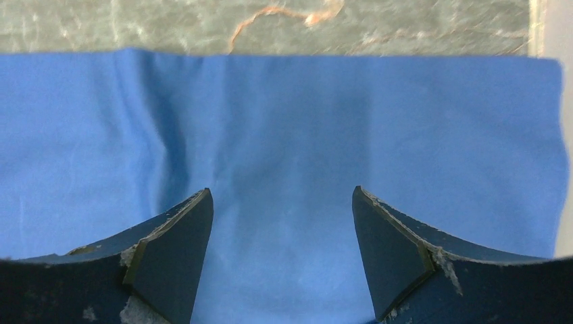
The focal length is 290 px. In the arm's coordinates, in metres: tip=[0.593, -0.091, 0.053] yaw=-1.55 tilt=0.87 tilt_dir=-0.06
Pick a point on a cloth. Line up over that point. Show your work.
Cloth: at (136, 126)
Spot straight below the gripper: (276, 188)
Error right in the picture ≈ -0.087 m
Error up in the picture ≈ 0.038 m
Picture right, in the arm's axes = (cos(yaw), sin(yaw)) = (cos(-1.55), sin(-1.55)) = (0.021, -1.000)
Picture up, in the arm's axes = (-sin(yaw), cos(yaw)) = (1.000, 0.021)
Move = error right × picture right + error up × picture up = -0.087 × (0.021, -1.000) + 0.038 × (1.000, 0.021) = (0.036, 0.088) m
Target = tip + move = (0.593, -0.091) + (0.036, 0.088) = (0.629, -0.003) m
Distance to move = √(0.036² + 0.088²) = 0.095 m
Lined up to begin with (within 0.02 m)? 0.095 ≥ 0.02, so no
